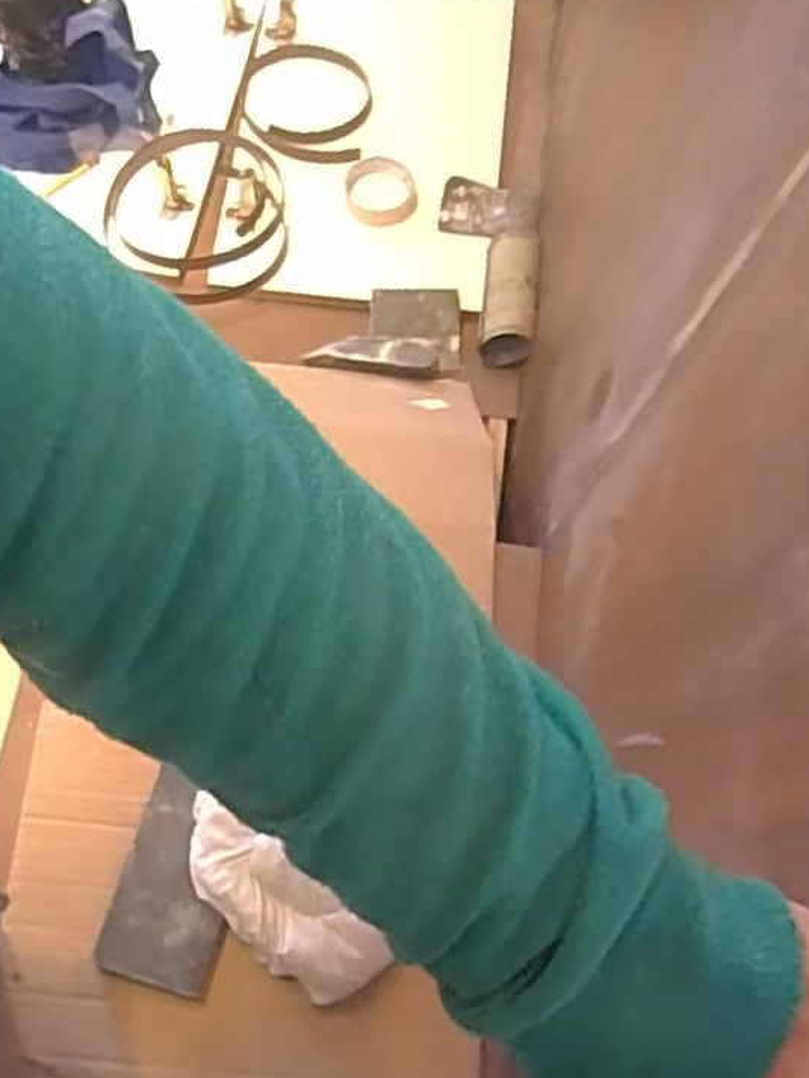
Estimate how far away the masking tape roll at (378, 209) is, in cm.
122.8
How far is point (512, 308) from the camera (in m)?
1.118
